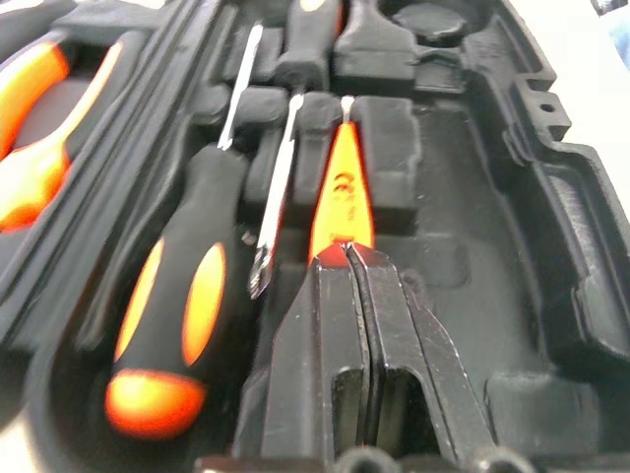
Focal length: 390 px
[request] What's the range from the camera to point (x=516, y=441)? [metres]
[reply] 0.09 metres.
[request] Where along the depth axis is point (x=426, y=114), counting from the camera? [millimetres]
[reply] 163 millimetres.
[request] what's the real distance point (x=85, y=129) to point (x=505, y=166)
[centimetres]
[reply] 14 centimetres.
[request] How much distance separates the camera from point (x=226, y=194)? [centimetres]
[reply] 12 centimetres.
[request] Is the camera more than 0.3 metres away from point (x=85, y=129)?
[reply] No.
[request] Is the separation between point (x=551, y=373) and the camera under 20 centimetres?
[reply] Yes.
